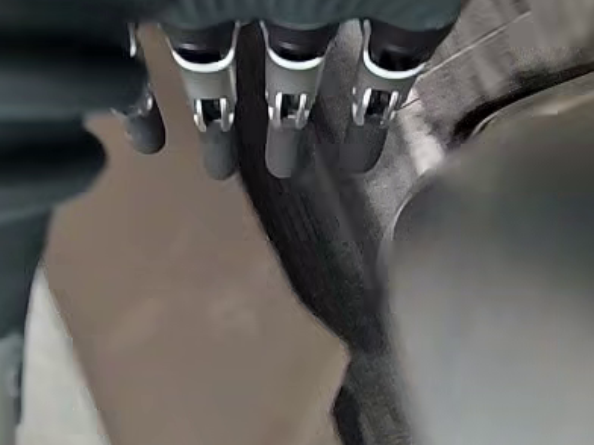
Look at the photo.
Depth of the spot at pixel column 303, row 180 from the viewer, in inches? around 24.1 in
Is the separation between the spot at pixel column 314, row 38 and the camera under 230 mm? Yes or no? yes
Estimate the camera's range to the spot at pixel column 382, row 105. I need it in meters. around 0.135 m
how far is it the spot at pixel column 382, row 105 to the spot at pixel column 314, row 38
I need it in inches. around 1.1 in
